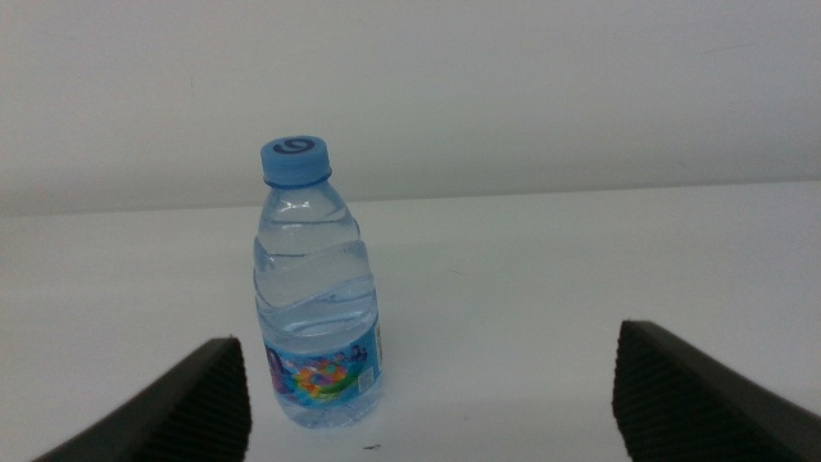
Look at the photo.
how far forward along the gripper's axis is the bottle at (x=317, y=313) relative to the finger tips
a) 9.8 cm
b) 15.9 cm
b)
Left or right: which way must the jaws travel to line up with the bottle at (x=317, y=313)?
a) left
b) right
a)
